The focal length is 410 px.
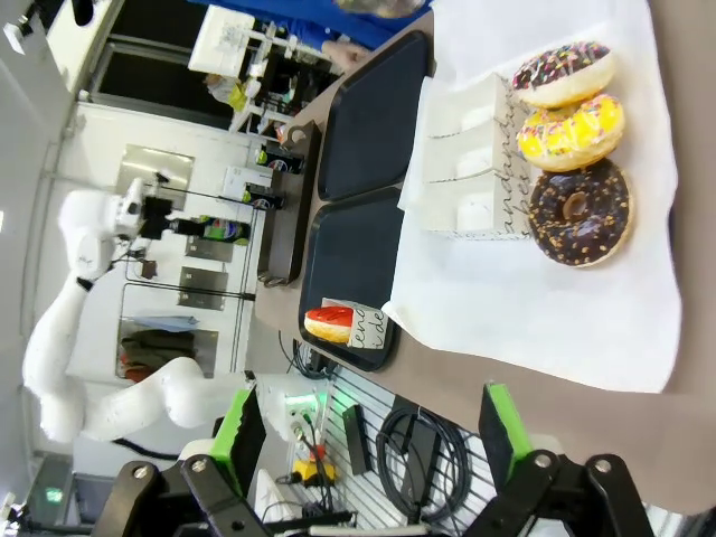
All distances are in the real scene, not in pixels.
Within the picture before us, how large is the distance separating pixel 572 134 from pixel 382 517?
0.732 meters

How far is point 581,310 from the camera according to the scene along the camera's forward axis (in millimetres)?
286

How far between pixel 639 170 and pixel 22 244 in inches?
153.07

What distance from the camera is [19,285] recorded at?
270.8cm

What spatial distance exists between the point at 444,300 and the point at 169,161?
367.2 cm

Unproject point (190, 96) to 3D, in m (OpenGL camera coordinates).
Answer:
(-1.556, 1.780, -3.459)

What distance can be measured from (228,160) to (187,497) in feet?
12.755

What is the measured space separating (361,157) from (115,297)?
11.489 feet

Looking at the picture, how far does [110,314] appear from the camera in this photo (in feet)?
10.982

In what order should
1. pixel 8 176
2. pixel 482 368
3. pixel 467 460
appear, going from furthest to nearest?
1. pixel 8 176
2. pixel 467 460
3. pixel 482 368

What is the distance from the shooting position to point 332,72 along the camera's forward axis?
254.2cm

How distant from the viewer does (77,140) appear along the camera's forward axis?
3.068m

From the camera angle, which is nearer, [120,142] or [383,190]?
[383,190]

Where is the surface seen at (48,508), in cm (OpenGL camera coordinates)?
(-285.2, -213.6, -261.2)

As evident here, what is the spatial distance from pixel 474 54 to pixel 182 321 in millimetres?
3688

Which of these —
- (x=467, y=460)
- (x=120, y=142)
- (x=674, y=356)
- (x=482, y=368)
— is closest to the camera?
(x=674, y=356)

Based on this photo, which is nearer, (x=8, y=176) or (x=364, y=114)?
(x=364, y=114)

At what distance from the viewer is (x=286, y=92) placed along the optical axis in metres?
2.552

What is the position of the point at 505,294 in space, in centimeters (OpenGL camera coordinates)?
(14.1, -1.2, -36.0)

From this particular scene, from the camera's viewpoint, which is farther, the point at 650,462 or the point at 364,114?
the point at 364,114

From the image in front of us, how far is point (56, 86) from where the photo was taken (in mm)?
2518

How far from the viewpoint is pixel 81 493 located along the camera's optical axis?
3.088 meters

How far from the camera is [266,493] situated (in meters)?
1.145
